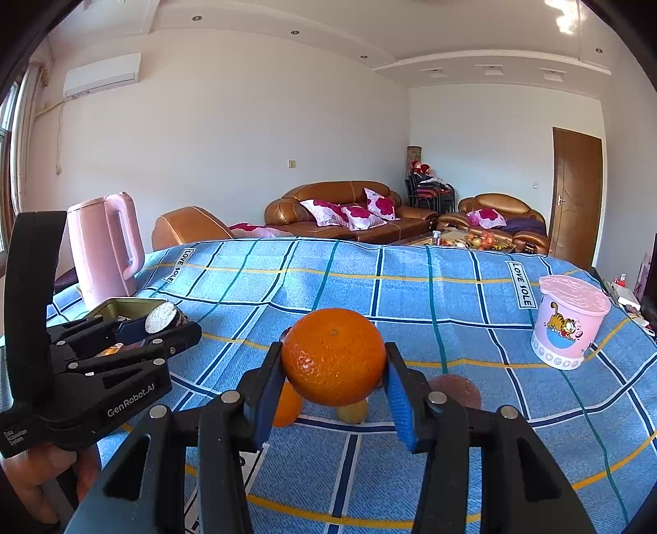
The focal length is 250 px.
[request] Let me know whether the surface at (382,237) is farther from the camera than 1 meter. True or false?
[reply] True
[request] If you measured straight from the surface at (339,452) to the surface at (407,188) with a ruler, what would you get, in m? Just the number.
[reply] 4.13
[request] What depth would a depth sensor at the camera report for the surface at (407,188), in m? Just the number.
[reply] 3.74
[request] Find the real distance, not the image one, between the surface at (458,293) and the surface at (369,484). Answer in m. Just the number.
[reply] 0.28
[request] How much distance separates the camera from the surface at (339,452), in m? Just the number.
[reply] 0.15
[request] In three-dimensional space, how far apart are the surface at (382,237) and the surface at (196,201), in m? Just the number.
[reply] 1.84
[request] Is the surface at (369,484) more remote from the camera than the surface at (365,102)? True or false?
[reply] False
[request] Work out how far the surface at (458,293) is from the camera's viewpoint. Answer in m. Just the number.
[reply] 0.32
